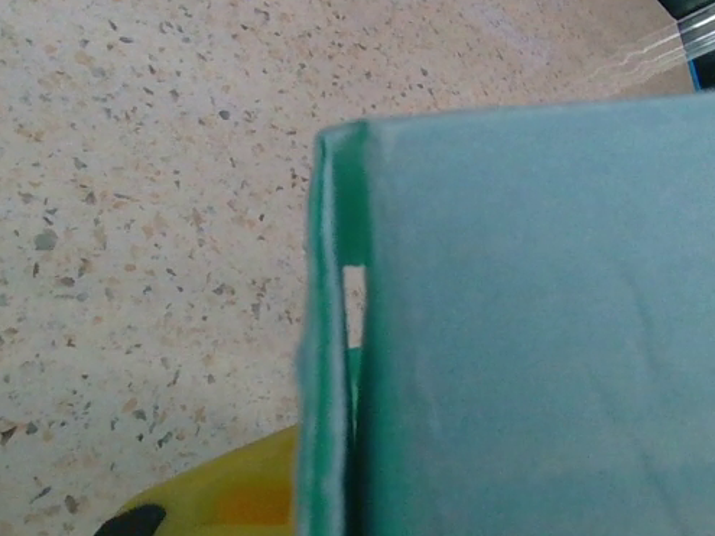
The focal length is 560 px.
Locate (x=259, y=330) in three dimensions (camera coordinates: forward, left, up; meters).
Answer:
(0.153, 0.027, -0.017)

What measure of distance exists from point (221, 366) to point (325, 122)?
91 mm

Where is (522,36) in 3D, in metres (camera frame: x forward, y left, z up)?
(0.321, -0.096, 0.135)

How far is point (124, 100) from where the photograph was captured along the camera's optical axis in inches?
5.52

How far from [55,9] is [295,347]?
10.5 cm

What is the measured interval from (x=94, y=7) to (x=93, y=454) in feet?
0.35

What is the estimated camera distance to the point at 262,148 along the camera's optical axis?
16.8 cm

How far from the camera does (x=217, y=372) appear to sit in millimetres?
142

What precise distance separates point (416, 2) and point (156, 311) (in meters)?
0.19

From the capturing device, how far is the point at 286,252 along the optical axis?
166mm

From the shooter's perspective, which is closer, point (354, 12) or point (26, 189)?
point (26, 189)

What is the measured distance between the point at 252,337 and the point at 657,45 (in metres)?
0.57

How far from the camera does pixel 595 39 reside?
0.41 m

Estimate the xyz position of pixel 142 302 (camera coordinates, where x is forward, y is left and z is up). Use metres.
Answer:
(0.132, 0.051, -0.008)

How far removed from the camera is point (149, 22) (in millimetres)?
150

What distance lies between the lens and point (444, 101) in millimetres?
245

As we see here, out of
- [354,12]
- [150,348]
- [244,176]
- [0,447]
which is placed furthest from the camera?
[354,12]

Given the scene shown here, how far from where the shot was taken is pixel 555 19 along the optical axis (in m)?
0.37

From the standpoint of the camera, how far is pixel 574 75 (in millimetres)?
363

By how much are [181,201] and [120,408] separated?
2.08 inches

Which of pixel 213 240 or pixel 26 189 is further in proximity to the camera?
pixel 213 240

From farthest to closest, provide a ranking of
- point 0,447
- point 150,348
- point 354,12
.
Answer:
point 354,12
point 150,348
point 0,447

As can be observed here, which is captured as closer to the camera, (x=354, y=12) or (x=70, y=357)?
(x=70, y=357)
